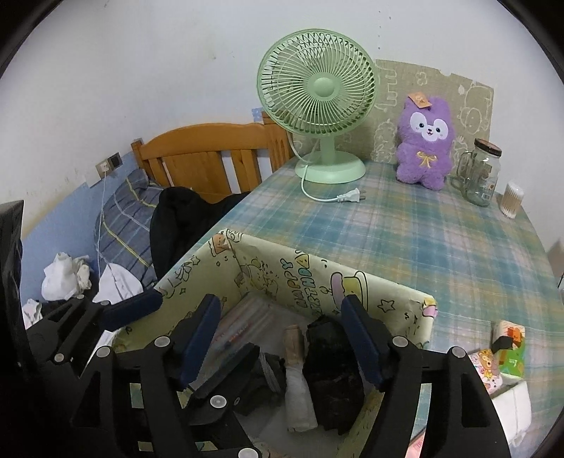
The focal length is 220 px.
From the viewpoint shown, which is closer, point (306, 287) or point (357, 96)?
point (306, 287)

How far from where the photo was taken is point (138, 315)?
5.06 inches

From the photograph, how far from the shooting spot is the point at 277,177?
50.3cm

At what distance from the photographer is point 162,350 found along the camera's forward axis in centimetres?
6.7

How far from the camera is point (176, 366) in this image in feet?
0.21

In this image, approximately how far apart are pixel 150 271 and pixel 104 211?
497 millimetres

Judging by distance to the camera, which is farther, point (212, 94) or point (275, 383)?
point (212, 94)

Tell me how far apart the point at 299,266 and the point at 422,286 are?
18.0 centimetres

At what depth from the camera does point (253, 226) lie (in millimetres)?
368

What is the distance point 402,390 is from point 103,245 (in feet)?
3.45

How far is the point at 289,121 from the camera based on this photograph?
1.138 ft

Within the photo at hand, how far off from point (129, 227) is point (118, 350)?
828 mm

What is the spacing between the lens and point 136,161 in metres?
1.00

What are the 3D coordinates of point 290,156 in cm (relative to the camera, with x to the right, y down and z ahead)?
(3.2, -25.4, 60.4)

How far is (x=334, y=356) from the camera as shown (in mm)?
149

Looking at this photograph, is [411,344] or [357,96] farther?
[357,96]

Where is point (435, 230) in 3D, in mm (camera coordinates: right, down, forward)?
(261, -21, 298)
